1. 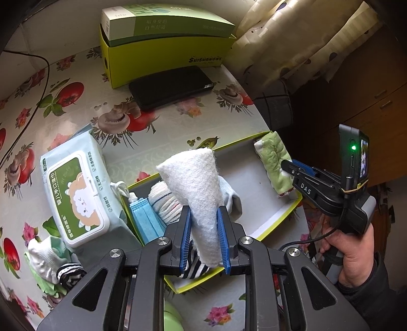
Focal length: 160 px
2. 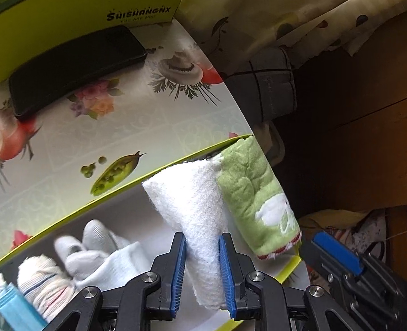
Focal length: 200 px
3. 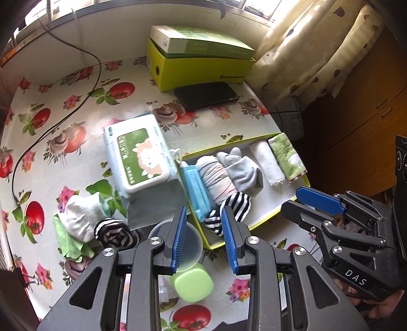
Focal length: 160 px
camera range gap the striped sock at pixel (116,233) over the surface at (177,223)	0.09 m.
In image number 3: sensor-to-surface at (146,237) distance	0.22 m.
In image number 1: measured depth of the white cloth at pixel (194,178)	0.11 m.
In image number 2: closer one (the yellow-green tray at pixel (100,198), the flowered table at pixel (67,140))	The yellow-green tray.
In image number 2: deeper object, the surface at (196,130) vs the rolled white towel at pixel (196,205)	The surface at (196,130).
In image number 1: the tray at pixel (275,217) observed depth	0.26 m.
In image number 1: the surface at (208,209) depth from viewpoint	0.11 m.
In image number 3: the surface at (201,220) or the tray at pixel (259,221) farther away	The tray at pixel (259,221).
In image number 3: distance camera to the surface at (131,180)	0.19 m.
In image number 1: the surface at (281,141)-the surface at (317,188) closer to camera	The surface at (317,188).
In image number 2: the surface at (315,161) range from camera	0.82 m.
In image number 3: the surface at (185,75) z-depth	0.32 m.
